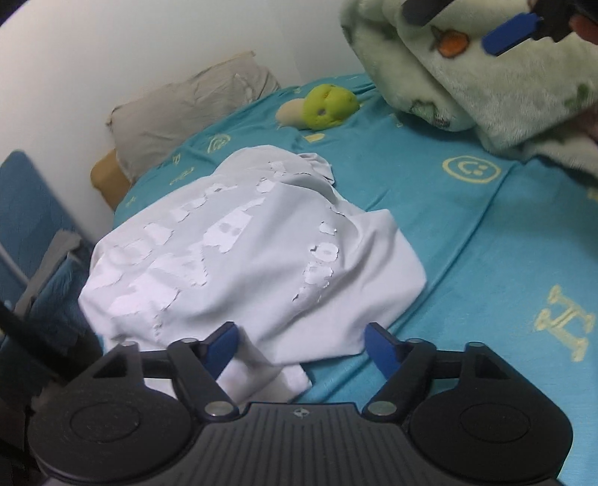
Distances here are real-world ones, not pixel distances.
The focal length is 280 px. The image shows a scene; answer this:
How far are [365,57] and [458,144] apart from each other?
21.6cm

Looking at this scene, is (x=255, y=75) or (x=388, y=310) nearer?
(x=388, y=310)

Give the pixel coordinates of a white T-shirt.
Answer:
(246, 254)

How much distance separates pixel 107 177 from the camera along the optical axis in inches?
34.61

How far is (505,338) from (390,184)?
0.230 metres

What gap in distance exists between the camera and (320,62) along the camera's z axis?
107.7 centimetres

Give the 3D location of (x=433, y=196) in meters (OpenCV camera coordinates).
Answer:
(0.144, -0.066, 0.278)

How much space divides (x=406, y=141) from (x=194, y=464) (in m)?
0.445

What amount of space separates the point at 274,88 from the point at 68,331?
124.8 cm

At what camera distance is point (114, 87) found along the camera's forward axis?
818 mm

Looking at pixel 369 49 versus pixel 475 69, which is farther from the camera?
pixel 369 49

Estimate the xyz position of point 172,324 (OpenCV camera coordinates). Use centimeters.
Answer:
(-7.9, 4.1, 15.3)

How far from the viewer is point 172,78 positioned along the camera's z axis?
945 mm

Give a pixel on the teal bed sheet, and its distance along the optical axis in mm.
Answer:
(467,239), 216 mm

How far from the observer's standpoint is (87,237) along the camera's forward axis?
3.329ft

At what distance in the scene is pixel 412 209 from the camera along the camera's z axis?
27.4 cm

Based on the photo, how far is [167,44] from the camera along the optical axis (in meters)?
0.852

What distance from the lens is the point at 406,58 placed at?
31.3cm

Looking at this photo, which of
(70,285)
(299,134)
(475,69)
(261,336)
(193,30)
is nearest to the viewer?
(261,336)
